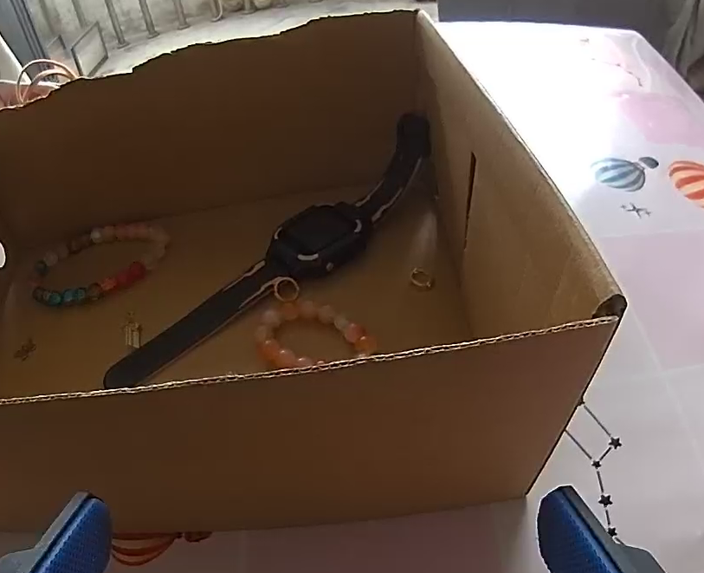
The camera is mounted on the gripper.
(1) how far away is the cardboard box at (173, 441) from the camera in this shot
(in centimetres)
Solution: The estimated depth of the cardboard box at (173, 441) from the camera is 14 cm.
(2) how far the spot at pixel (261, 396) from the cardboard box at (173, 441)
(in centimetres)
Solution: The 3D distance between the spot at pixel (261, 396) and the cardboard box at (173, 441) comes to 4 cm.
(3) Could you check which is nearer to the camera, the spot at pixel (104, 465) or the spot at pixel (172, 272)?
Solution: Comparing the spot at pixel (104, 465) and the spot at pixel (172, 272), the smaller distance from the camera belongs to the spot at pixel (104, 465).
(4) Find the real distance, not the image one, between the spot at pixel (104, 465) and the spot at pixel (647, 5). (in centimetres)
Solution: Measured in 3D, the distance from the spot at pixel (104, 465) to the spot at pixel (647, 5) is 128 cm.
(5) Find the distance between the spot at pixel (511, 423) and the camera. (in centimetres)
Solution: In this image, the depth of the spot at pixel (511, 423) is roughly 15 cm.
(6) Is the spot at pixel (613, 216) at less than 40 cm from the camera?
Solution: Yep
